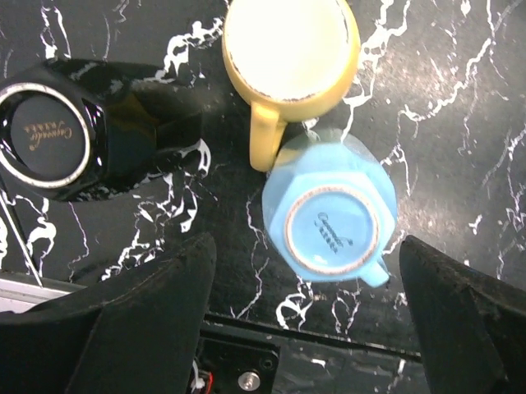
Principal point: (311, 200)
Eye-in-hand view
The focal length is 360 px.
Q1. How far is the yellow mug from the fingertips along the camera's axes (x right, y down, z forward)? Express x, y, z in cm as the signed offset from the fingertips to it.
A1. (-0.6, -8.6, 0.6)

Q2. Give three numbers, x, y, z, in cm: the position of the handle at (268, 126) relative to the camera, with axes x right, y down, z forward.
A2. (-2.2, -3.8, 18.3)

